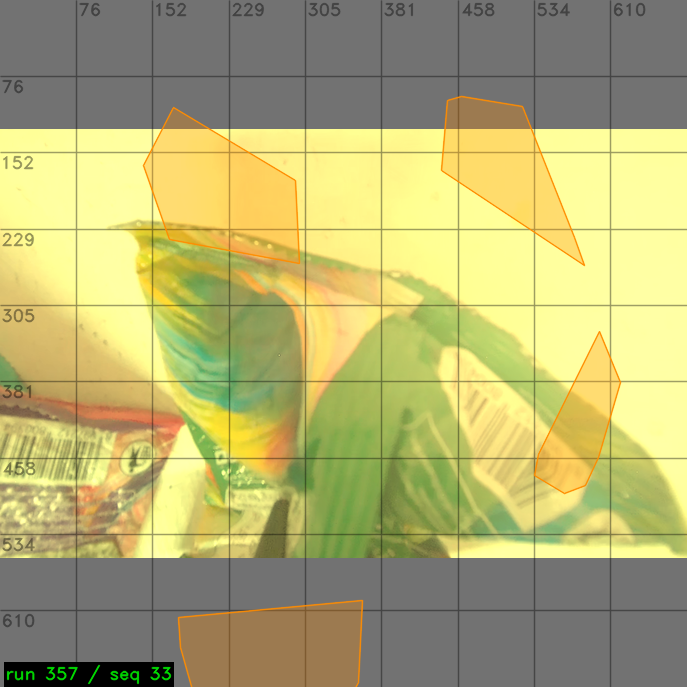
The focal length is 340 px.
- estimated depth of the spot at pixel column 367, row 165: 10.8cm
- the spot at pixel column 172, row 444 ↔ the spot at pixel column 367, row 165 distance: 11.5cm
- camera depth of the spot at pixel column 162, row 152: 10.8cm
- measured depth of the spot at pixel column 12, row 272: 11.7cm
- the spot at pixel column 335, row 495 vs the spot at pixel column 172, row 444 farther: The spot at pixel column 172, row 444
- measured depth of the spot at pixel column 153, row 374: 12.4cm
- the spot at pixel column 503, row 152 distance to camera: 10.6cm
